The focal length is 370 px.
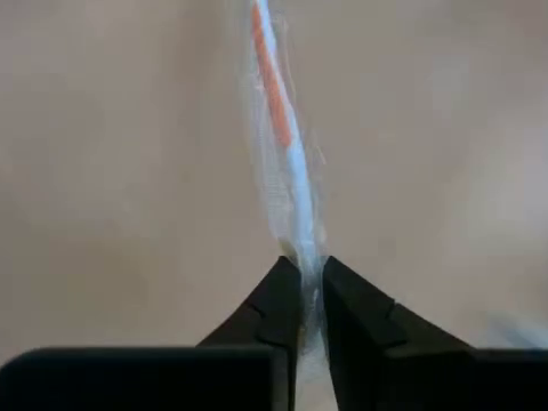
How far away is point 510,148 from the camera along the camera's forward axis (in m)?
0.308

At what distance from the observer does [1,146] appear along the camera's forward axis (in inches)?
5.14

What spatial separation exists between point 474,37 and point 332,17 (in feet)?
0.484

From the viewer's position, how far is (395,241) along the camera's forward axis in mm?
230

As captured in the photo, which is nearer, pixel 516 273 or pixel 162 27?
pixel 162 27

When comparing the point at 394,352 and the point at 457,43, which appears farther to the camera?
the point at 457,43

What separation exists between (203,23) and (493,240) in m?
0.259

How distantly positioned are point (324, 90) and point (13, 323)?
0.594 feet

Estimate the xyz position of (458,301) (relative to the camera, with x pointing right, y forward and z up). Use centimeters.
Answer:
(12.9, 25.7, -6.8)

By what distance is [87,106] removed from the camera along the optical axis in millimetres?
146

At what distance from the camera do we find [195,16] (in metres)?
0.172

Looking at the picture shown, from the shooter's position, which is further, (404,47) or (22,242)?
(404,47)

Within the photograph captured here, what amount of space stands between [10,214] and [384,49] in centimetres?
22.2

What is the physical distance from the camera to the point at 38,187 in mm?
136

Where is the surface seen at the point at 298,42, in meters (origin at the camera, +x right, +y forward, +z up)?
(0.013, 0.202, 0.089)

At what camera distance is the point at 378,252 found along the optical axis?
22.1cm

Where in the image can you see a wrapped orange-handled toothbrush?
(280, 137)

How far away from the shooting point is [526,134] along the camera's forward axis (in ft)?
1.064
